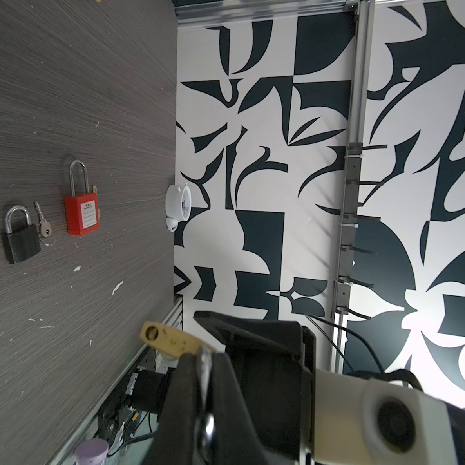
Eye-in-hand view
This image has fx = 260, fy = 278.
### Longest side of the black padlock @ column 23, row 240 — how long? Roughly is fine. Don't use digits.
Fifty-one millimetres.

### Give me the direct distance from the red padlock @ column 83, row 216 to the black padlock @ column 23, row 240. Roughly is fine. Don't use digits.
Seventy-nine millimetres.

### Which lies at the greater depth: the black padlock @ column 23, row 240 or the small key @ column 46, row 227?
The small key.

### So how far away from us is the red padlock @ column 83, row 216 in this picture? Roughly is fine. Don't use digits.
Three hundred twenty-nine millimetres.

